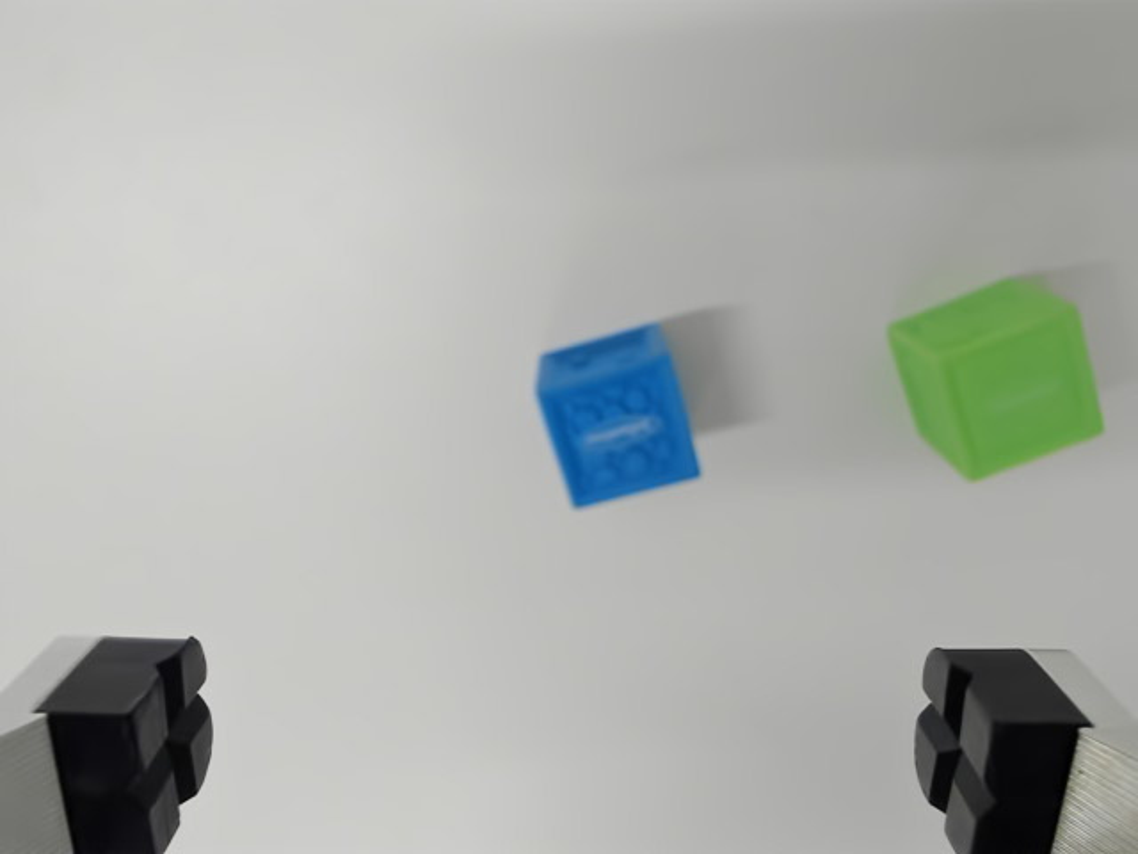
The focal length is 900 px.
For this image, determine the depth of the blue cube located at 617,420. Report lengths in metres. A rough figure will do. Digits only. 0.35
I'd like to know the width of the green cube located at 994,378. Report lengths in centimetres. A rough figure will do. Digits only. 7
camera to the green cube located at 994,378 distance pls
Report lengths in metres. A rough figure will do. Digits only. 0.34
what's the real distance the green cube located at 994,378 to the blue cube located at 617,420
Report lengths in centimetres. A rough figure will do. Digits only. 14
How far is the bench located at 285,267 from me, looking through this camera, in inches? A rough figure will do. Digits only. 15
